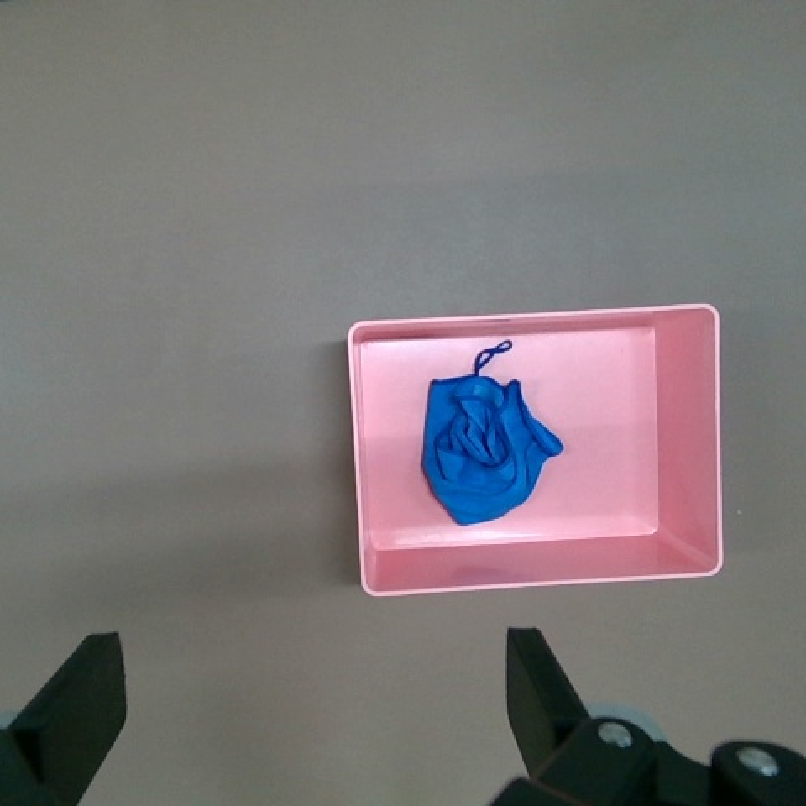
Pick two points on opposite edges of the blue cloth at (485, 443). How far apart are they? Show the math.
Actual size ≈ 14.0 cm
Opposite edges: (452, 378), (516, 505)
Size in pixels = √((516 − 452)² + (505 − 378)²) = 142 px
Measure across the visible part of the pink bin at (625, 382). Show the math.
Actual size ≈ 33.3 cm
Opposite edges: (357, 459), (719, 440)
Size in pixels = √((719 − 357)² + (459 − 440)²) = 362 px
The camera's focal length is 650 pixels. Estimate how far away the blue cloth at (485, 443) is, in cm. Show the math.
Depth = focal length × actual size ÷ size in pixels = 650 × 14.0 ÷ 142 = 64.1 cm
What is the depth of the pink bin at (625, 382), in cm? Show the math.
Depth = focal length × actual size ÷ size in pixels = 650 × 33.3 ÷ 362 = 59.8 cm
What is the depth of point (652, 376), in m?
0.655
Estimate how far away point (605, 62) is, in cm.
63.2
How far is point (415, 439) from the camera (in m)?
0.660
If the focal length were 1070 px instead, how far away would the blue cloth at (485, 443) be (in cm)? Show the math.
Depth = focal length × actual size ÷ size in pixels = 1070 × 14.0 ÷ 142 = 105.5 cm
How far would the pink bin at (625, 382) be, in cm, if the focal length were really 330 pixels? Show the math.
Depth = focal length × actual size ÷ size in pixels = 330 × 33.3 ÷ 362 = 30.4 cm
